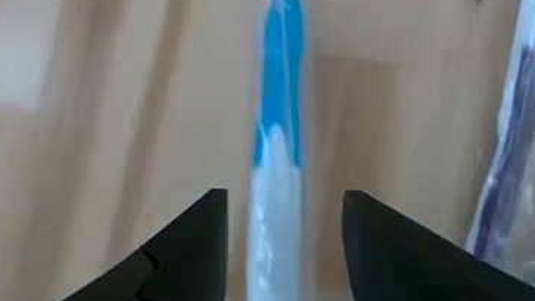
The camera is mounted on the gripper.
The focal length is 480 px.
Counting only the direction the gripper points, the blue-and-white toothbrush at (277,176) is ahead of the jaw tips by 2.6 cm.
